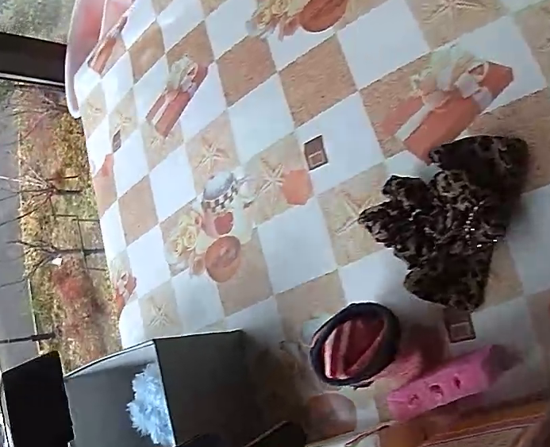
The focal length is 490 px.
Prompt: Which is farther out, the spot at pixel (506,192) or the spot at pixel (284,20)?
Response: the spot at pixel (284,20)

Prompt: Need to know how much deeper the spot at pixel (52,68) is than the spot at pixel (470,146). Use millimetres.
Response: 888 mm

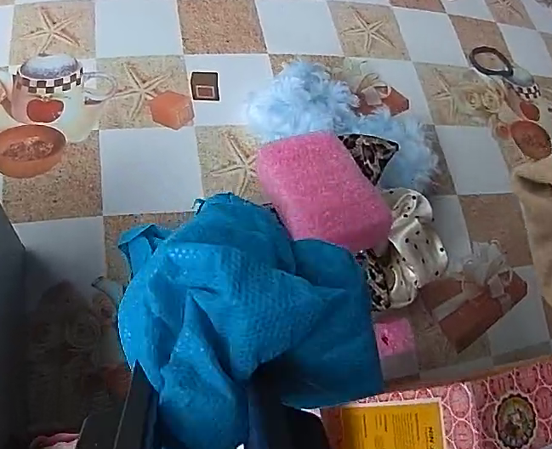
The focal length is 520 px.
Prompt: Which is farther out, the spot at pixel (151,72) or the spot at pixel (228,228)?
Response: the spot at pixel (151,72)

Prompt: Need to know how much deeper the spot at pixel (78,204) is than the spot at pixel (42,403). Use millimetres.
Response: 45 mm

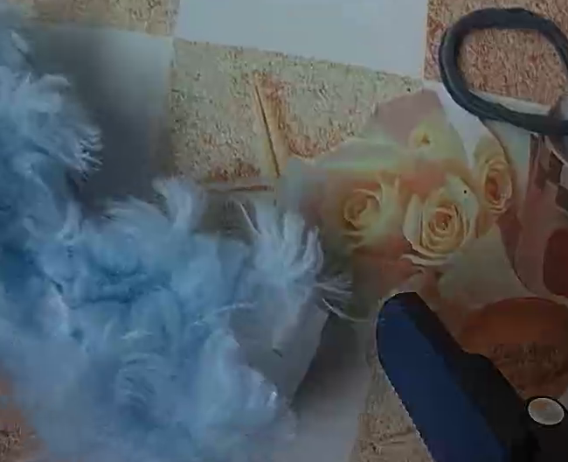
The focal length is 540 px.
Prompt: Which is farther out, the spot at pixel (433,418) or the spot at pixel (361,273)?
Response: the spot at pixel (361,273)

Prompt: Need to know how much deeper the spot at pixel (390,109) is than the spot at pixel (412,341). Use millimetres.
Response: 27 mm

